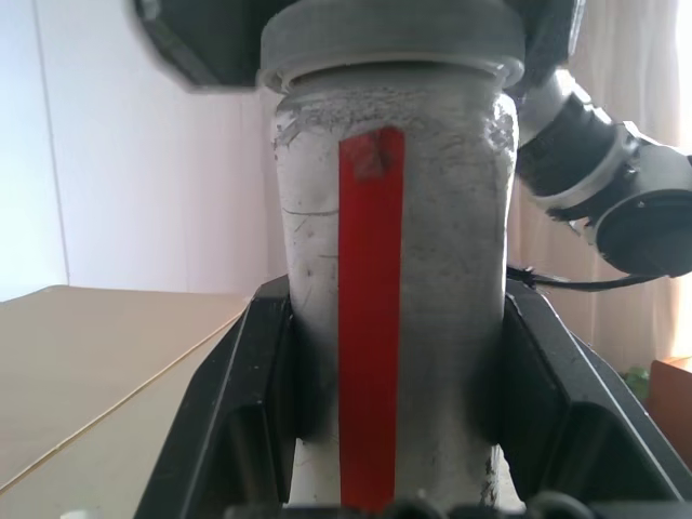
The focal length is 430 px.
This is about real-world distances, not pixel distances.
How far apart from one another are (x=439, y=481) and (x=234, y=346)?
42 mm

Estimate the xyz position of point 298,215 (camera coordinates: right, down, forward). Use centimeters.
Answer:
(-0.7, -0.7, 6.7)

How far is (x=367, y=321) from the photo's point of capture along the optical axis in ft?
0.211

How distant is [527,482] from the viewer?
65 mm

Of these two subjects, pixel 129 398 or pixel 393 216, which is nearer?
pixel 393 216

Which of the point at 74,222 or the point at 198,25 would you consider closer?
the point at 198,25

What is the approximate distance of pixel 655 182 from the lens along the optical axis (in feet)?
0.740

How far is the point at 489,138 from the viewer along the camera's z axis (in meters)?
0.063

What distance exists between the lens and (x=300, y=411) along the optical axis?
0.076m

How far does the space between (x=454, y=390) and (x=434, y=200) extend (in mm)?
31

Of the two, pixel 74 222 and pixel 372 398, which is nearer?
pixel 372 398

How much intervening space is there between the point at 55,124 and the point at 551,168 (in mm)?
834

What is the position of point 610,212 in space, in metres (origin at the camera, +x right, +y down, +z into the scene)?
(0.150, -0.028, 0.238)

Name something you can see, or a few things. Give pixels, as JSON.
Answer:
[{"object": "clear jar", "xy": [371, 324]}]

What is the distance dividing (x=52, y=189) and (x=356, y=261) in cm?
87.9

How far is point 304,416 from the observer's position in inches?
2.96

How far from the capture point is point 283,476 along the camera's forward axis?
65mm

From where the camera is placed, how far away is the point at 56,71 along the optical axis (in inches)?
28.95
